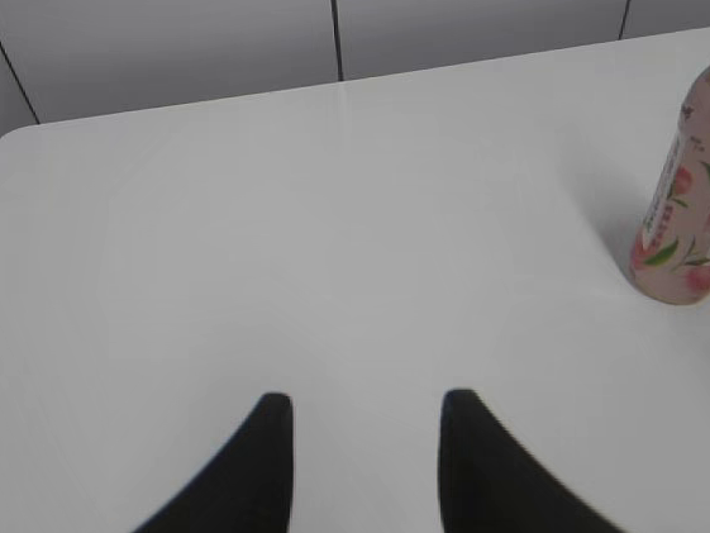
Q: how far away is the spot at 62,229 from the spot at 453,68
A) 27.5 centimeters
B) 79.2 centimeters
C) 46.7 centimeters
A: C
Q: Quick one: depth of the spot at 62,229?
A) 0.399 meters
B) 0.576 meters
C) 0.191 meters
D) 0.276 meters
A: B
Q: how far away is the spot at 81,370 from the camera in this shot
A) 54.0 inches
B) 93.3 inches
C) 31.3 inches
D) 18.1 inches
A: D
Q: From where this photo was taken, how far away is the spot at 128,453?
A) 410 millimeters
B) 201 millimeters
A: A
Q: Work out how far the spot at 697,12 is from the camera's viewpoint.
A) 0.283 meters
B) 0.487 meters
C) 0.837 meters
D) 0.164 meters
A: C
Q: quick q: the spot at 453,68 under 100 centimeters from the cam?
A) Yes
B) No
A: A
